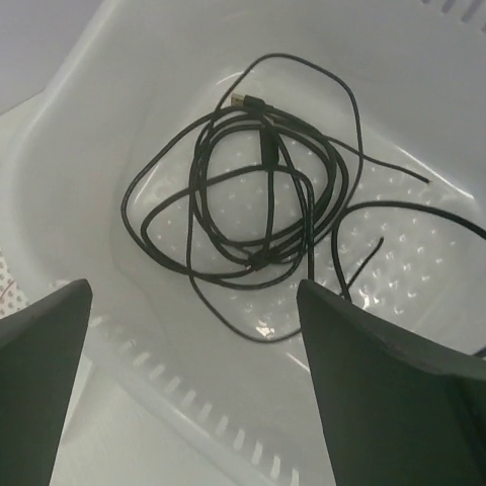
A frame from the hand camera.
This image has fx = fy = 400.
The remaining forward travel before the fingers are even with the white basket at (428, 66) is 17.2 cm.
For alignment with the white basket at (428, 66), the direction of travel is right.
